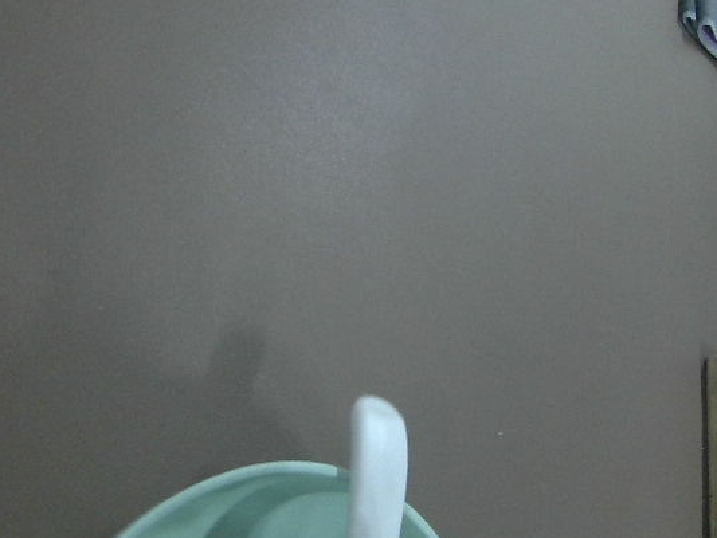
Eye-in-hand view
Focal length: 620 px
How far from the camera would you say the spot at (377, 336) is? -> 10.3 in
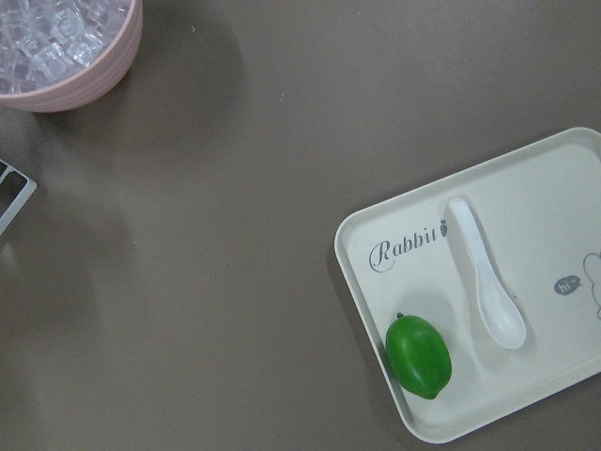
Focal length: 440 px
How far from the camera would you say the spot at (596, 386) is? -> 16.2 in
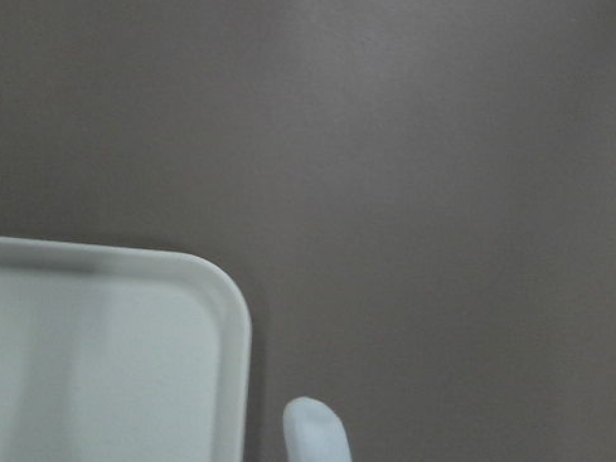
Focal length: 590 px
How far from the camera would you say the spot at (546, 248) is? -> 13.7 in
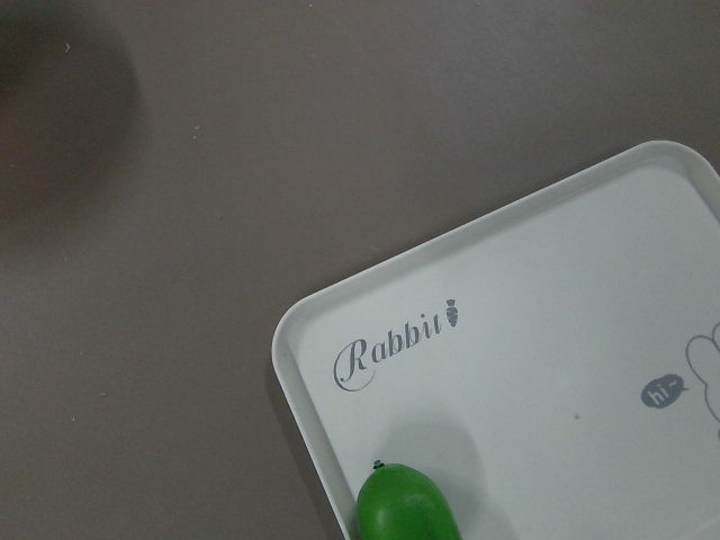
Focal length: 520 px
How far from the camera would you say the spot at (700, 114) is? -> 14.3 in
